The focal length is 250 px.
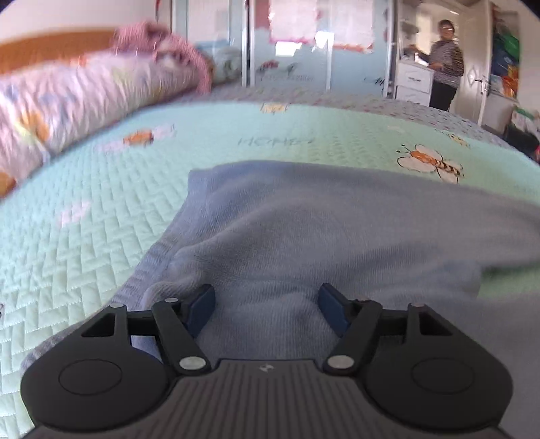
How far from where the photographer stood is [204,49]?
1760mm

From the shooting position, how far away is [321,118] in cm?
53.8

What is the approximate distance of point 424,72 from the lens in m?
1.598

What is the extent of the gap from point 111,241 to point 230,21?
7.459ft

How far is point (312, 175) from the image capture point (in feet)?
0.764

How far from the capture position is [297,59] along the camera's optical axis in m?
1.764

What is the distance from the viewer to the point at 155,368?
54 mm

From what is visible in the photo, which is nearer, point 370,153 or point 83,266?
point 83,266

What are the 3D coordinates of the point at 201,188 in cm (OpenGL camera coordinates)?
(-5.8, 3.7, -22.3)

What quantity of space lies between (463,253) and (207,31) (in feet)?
7.851

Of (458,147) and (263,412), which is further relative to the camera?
(458,147)

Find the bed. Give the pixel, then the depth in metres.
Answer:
[101, 219], 0.217 metres

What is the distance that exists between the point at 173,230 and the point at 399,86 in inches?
93.02

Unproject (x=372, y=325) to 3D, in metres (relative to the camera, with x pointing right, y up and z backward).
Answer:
(0.037, -0.033, -0.077)

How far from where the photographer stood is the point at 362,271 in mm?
150

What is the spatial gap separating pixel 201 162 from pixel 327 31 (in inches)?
82.68

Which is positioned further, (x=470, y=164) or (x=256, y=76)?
(x=256, y=76)

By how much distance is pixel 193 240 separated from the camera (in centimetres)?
17.2
